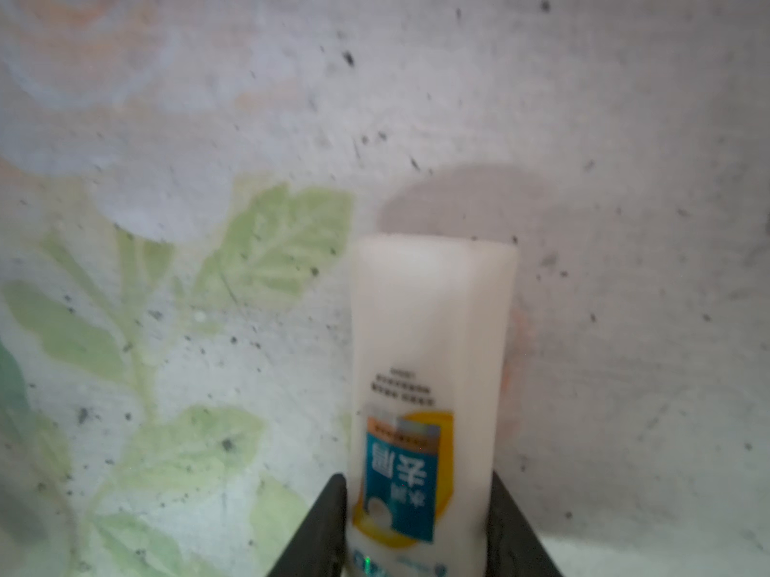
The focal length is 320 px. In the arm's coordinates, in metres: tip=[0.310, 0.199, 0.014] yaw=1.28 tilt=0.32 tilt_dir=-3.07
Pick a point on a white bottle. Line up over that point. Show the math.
White bottle: pixel (402, 479)
Going straight down, the gripper lands at: (413, 485)
Offset right in the picture ≈ 0.000 m
Offset up in the picture ≈ 0.017 m
Picture right, in the arm's axes = (cos(yaw), sin(yaw)) = (cos(1.28), sin(1.28)) = (0.287, 0.958)
Picture up, in the arm's axes = (-sin(yaw), cos(yaw)) = (-0.958, 0.287)
Move = offset right · picture right + offset up · picture up = 0.000 · (0.287, 0.958) + 0.017 · (-0.958, 0.287) = (-0.016, 0.005) m
New position = tip + move = (0.310, 0.199) + (-0.016, 0.005) = (0.294, 0.204) m
Length of the move = √((-0.016)² + 0.005²) = 0.017 m
Lined up before moving (within 0.02 m)? 0.017 < 0.02, so yes
